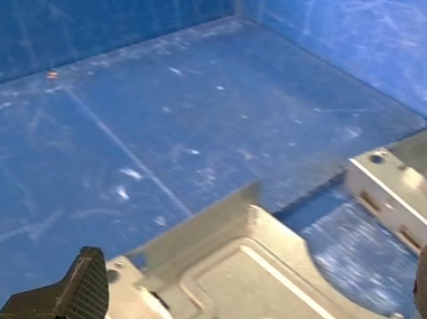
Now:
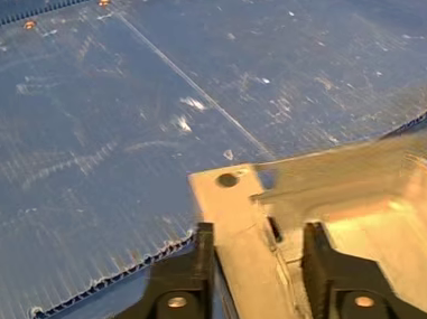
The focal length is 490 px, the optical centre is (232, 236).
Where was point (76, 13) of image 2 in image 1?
[27, 86]
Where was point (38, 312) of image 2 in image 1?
out of view
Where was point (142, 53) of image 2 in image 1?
[87, 125]
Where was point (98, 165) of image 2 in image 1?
[46, 231]
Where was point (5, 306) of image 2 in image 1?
out of view
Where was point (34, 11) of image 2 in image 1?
out of view
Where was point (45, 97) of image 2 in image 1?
out of view
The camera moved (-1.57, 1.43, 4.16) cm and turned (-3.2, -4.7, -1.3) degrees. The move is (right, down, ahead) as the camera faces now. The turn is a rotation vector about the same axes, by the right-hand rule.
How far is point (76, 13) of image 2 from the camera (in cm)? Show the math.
Match in image 1: (27, 86)
Lens distortion: small
With the camera's turn undone = (27, 86) rotated by (3.2, 4.7, 1.3) degrees = (73, 56)
Shift in y = 56 - 13 = 43 px
Pixels from centre = 56 - 236 = -180 px
Depth = (focal length × move down - pixels from centre × move ahead) / shift = (490 × 1.43 - (-180) × 4.16) / 43 = (700.7 - (-748.8)) / 43 = 1449.5 / 43 = 33.7 cm
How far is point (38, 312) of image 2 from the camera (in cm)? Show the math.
Match in image 1: out of view, so can't triangulate
Estimated depth ≈ 18.1 cm
